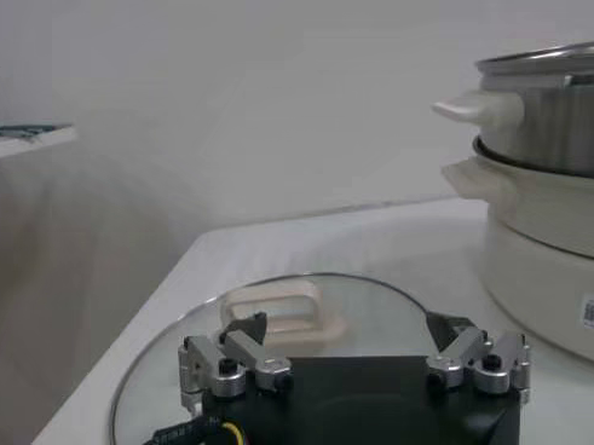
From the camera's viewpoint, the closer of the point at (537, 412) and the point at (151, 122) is the point at (537, 412).
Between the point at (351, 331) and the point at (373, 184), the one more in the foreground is the point at (351, 331).
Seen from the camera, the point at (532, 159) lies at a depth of 10.5 in.
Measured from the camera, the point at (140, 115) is 25.8 in away.
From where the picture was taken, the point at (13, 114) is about 26.3 in away.
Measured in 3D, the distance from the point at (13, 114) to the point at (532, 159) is 29.4 in.
